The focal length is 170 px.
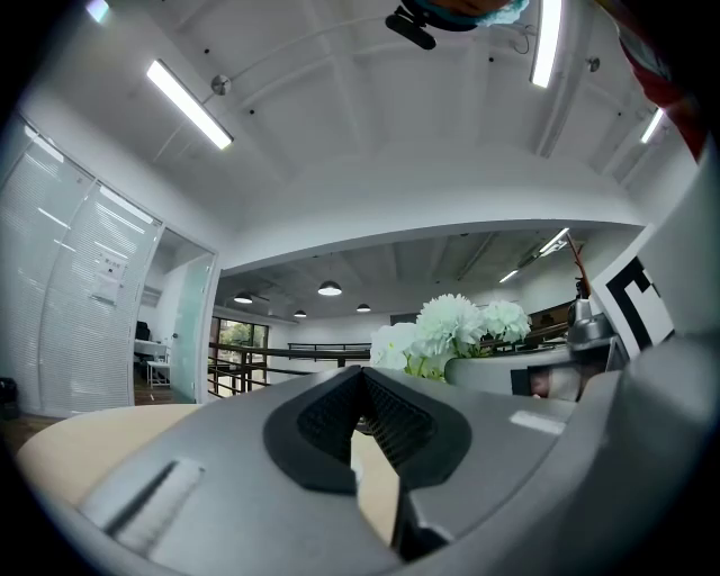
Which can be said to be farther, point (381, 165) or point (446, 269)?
point (446, 269)

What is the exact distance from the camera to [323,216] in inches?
82.76

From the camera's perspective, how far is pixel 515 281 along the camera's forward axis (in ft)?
20.294

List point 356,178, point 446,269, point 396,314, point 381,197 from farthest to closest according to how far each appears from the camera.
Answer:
point 396,314 > point 446,269 > point 356,178 > point 381,197

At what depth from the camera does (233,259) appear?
95.22 inches

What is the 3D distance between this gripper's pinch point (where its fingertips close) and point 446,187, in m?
2.318

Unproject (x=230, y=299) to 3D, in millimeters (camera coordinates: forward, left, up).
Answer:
(4944, 4433, -473)

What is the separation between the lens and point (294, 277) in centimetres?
611.2

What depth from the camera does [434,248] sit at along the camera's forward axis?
4952mm

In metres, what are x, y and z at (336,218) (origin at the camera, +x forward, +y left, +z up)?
(2.024, 0.292, 0.840)

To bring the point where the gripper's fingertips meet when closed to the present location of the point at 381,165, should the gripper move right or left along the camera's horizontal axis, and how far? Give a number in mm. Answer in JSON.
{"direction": "right", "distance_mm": 303}

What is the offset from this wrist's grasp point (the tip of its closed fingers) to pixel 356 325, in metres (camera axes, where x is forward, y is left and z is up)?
(7.321, 0.198, -1.722)

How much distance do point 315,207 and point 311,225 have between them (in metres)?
0.315

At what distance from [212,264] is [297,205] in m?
1.692

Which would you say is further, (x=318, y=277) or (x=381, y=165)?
(x=318, y=277)

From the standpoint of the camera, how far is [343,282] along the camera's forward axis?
277.19 inches

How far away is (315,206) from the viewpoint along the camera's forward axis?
221.2cm

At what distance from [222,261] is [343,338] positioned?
5.934m

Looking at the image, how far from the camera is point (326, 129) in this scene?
1.920 meters

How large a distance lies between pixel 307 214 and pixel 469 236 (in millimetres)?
4473

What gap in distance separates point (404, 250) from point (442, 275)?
262.7cm

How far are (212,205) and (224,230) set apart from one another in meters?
0.483

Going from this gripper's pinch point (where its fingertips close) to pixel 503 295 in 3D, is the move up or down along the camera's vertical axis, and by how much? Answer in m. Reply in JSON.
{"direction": "down", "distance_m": 0.363}

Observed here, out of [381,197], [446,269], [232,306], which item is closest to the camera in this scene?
[381,197]

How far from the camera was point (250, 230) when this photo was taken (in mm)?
2526

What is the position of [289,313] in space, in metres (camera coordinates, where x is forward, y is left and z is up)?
(7.417, 3.247, -1.261)

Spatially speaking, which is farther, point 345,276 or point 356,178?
point 345,276
